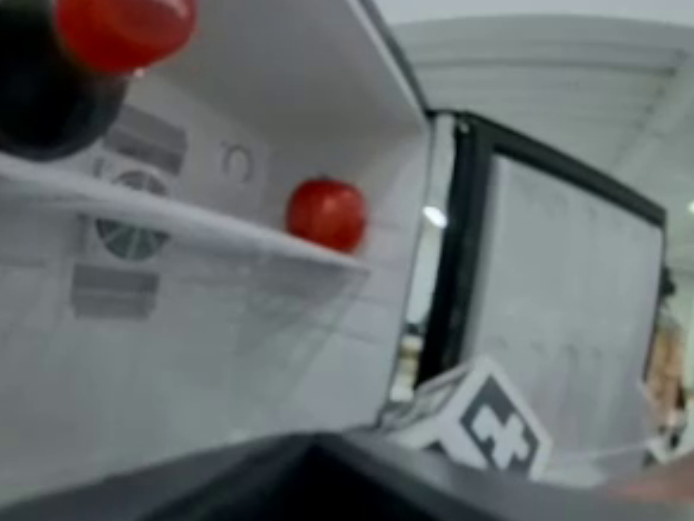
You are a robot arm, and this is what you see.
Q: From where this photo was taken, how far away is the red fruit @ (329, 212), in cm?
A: 31.2 cm
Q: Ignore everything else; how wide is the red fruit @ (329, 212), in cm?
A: 7.2 cm
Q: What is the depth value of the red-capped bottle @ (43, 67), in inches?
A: 3.2 in
